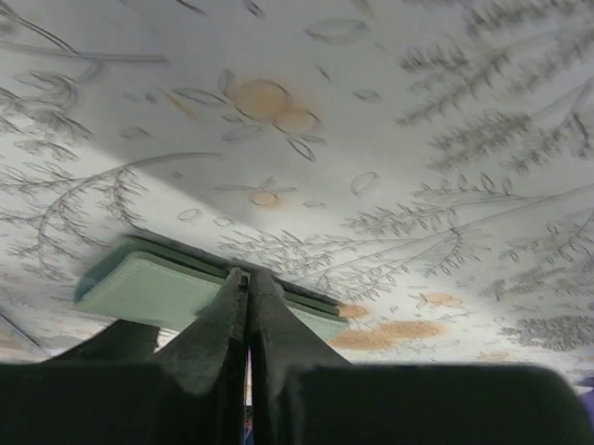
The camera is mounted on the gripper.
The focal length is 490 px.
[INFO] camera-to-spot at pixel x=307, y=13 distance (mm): 81
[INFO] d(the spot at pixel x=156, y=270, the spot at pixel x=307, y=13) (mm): 115
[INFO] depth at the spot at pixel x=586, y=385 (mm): 318
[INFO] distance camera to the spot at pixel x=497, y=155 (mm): 113
